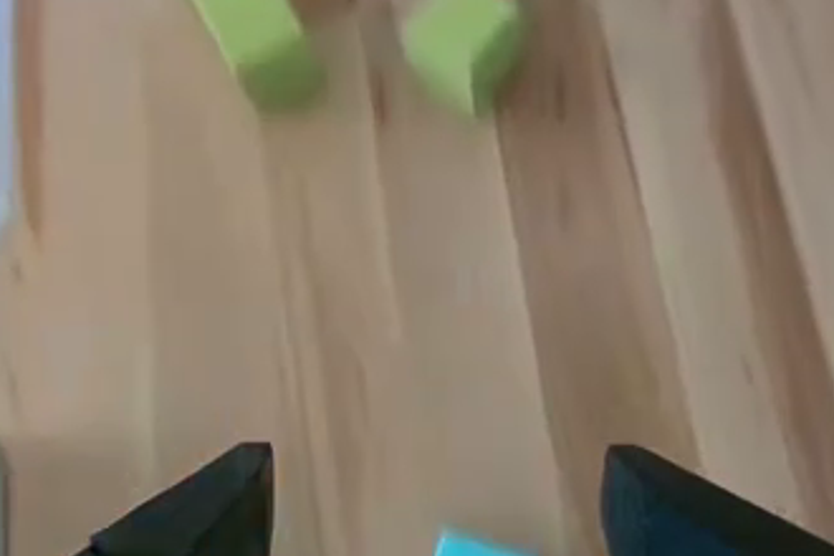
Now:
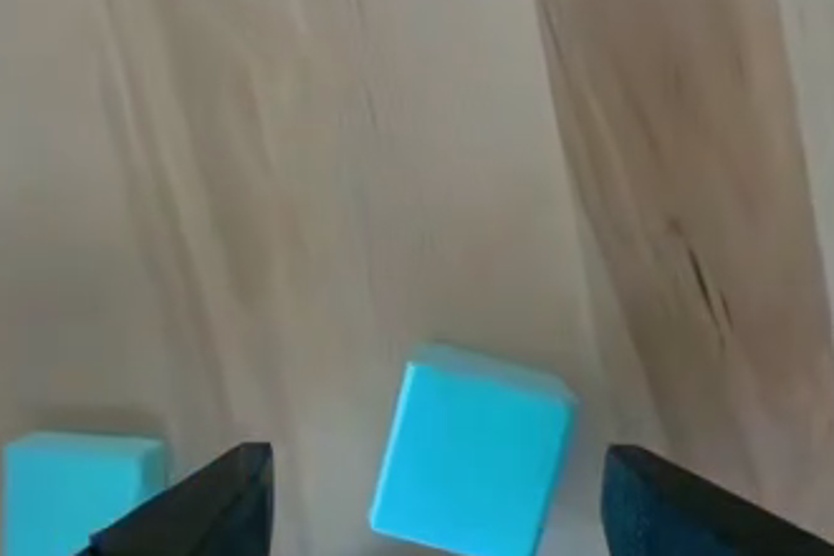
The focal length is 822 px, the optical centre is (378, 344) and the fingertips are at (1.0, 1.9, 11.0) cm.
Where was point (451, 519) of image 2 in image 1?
out of view
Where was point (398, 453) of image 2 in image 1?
out of view
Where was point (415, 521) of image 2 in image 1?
out of view
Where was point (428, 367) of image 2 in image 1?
[453, 539]
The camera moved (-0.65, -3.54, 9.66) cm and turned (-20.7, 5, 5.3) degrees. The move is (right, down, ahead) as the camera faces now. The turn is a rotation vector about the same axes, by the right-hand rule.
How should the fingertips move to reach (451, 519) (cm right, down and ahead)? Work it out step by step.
Same point in image 1: out of view, so can't triangulate
Estimated depth ≈ 13.6 cm
Right of the camera = (x − centre x) × depth / focal length = (451 − 378) × 13.6 / 822 = 1.2 cm
Down from the camera = (y − centre y) × depth / focal length = (519 − 344) × 13.6 / 822 = 2.9 cm
Offset = (right, down, depth) − fingertips = (1.2, 2.9, 13.6) − (1.0, 1.9, 11.0) = (0.2, 1.0, 2.6) cm
Is that point where the fingertips would close? no
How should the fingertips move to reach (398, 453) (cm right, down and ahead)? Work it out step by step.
Same point in image 1: out of view, so can't triangulate
Estimated depth ≈ 13.5 cm
Right of the camera = (x − centre x) × depth / focal length = (398 − 378) × 13.5 / 822 = 0.3 cm
Down from the camera = (y − centre y) × depth / focal length = (453 − 344) × 13.5 / 822 = 1.8 cm
Offset = (right, down, depth) − fingertips = (0.3, 1.8, 13.5) − (1.0, 1.9, 11.0) = (-0.7, -0.1, 2.5) cm
Is that point where the fingertips would close? no
